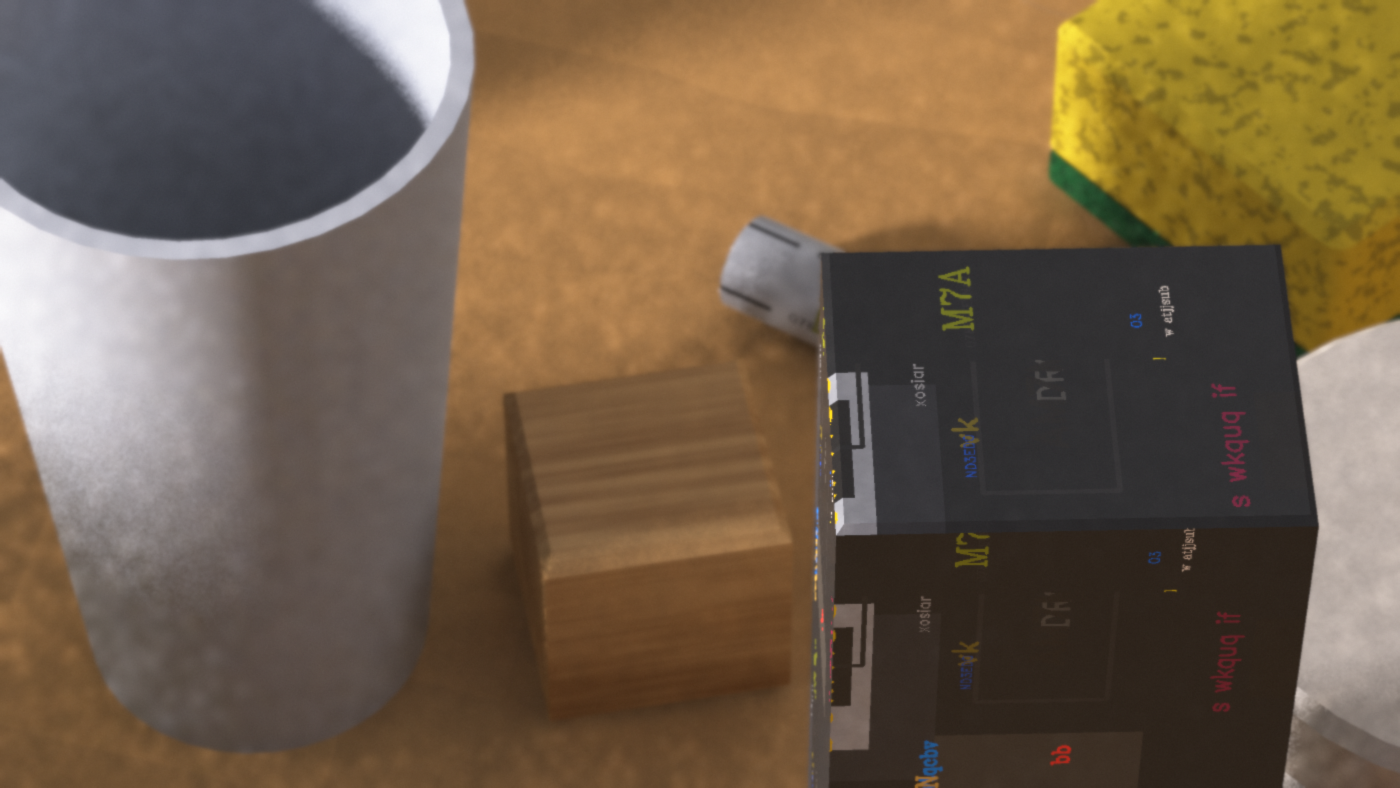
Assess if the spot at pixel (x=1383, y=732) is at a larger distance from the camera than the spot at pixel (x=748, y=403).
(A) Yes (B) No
(B) No
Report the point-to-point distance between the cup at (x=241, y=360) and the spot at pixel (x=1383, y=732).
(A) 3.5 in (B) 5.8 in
(B) 5.8 in
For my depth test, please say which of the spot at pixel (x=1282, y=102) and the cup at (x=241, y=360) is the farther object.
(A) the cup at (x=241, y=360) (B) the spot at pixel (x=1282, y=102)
(B) the spot at pixel (x=1282, y=102)
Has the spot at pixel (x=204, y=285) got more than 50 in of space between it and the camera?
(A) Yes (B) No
(B) No
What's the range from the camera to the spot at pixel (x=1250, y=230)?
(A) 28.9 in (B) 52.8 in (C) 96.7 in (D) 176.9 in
(A) 28.9 in
